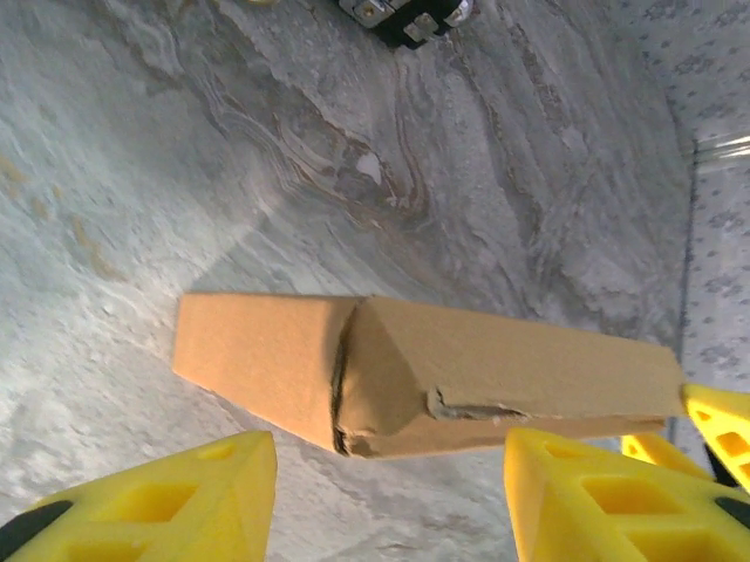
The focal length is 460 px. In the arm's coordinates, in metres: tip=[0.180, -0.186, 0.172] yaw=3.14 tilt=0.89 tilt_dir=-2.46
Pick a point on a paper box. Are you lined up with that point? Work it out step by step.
Paper box: pixel (373, 377)
Going straight down, the gripper lands at: (314, 431)
Error right in the image ≈ 0.007 m
Error up in the image ≈ 0.014 m
Image right, in the arm's axes = (cos(yaw), sin(yaw)) = (cos(3.14), sin(3.14)) = (-1.000, 0.002)
Image up, in the arm's axes = (-sin(yaw), cos(yaw)) = (-0.002, -1.000)
Move = error right × image right + error up × image up = 0.007 × (-1.000, 0.002) + 0.014 × (-0.002, -1.000) = (-0.007, -0.014) m
Goal = tip + move = (0.180, -0.186) + (-0.007, -0.014) = (0.173, -0.200) m
Distance to move = √((-0.007)² + (-0.014)²) = 0.016 m
Lined up (within 0.02 m)? 0.016 < 0.02, so yes
